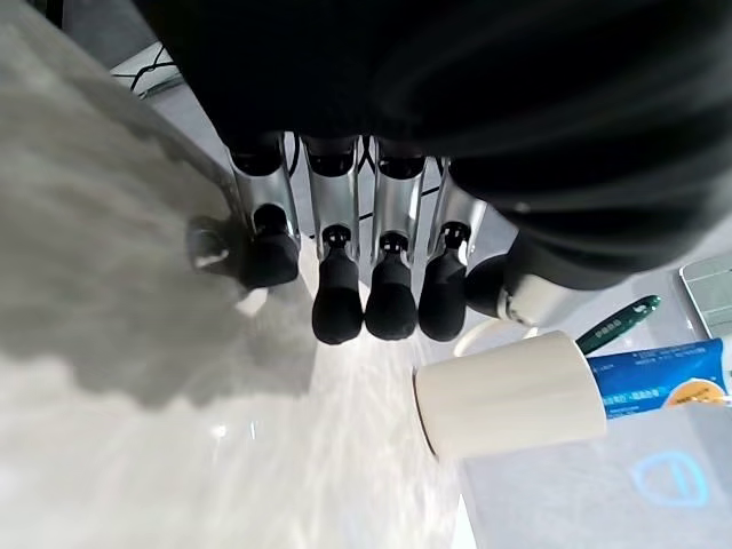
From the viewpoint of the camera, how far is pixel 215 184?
0.116 m

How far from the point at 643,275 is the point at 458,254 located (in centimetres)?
44.1

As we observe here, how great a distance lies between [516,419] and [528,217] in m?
0.236

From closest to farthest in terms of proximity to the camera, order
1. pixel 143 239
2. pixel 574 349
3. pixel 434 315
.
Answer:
pixel 143 239
pixel 434 315
pixel 574 349

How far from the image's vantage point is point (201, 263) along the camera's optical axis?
0.098 m

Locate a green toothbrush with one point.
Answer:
[618,324]

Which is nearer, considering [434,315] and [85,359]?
[85,359]

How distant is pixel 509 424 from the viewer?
27.0 centimetres

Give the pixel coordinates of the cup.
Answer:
(509, 395)

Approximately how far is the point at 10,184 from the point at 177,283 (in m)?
0.034

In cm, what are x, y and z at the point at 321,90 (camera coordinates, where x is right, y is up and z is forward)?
(-1.0, 3.9, 6.7)

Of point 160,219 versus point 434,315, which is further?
point 434,315

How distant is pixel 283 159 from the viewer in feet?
0.374

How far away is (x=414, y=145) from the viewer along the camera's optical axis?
0.243 ft

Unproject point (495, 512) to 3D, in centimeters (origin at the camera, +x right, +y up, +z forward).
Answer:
(14.6, -25.9, 42.9)

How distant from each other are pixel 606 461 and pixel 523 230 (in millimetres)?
461

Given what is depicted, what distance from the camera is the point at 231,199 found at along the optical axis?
0.402 feet

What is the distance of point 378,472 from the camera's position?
17.4cm

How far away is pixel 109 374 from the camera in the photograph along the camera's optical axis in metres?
0.065
